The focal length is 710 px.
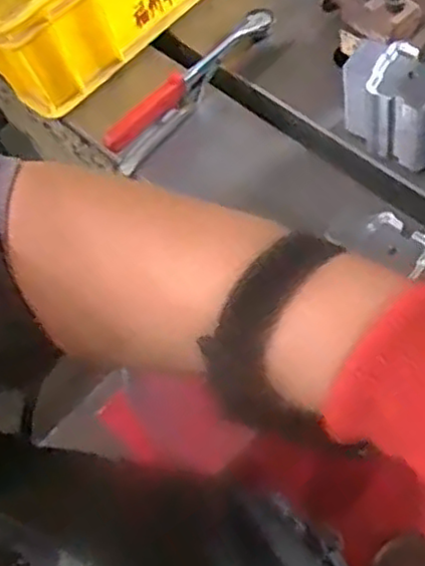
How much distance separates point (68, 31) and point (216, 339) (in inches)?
18.75

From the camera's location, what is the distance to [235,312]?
0.832ft

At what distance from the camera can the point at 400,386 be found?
22.1cm

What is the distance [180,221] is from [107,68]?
46.3cm

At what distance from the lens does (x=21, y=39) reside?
0.612 metres

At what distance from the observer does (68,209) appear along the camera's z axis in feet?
0.986

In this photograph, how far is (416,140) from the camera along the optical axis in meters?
0.560

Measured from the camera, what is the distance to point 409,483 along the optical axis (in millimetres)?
581

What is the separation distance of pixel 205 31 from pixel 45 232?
0.515 m

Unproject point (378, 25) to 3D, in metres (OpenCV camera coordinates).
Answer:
(0.146, -0.229, 0.591)

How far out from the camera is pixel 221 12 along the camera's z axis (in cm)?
73.9

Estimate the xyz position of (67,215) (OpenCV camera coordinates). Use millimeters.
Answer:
(-58, -29, 299)

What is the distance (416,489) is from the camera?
1.899ft

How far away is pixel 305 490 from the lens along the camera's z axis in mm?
593

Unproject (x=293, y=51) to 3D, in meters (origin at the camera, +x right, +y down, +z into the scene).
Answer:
(0.079, -0.229, 0.669)
